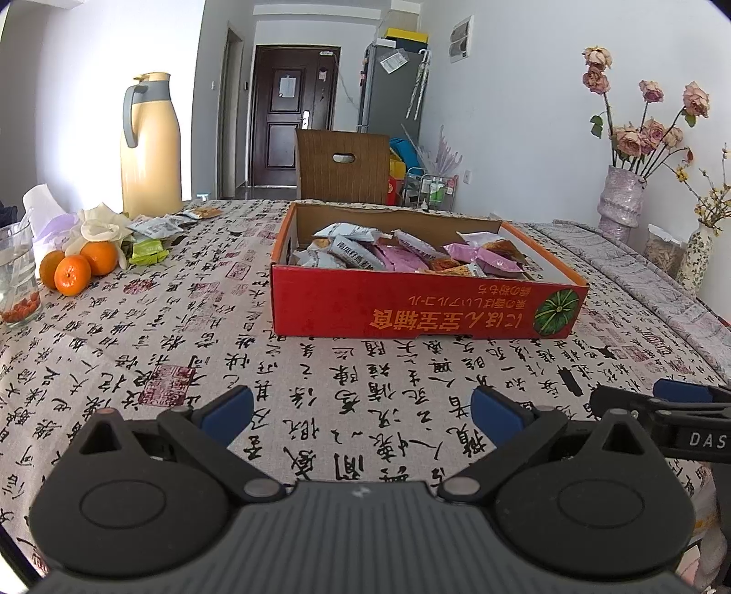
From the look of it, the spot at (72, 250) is 323 mm from the camera.
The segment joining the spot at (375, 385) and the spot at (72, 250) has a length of 416 mm.
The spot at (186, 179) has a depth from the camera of 2417 mm.
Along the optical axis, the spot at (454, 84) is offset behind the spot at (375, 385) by 1801 mm.
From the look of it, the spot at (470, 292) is 295 mm from the camera.
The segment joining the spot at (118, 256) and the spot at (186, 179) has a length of 2517 mm.
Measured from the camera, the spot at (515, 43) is 1250 mm away.
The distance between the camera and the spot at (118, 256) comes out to 379 mm.
